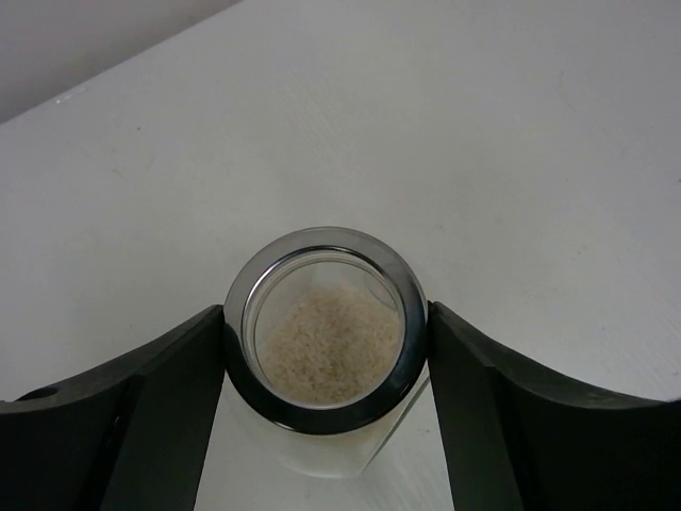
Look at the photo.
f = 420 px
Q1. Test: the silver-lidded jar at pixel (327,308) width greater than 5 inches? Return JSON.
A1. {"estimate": false}

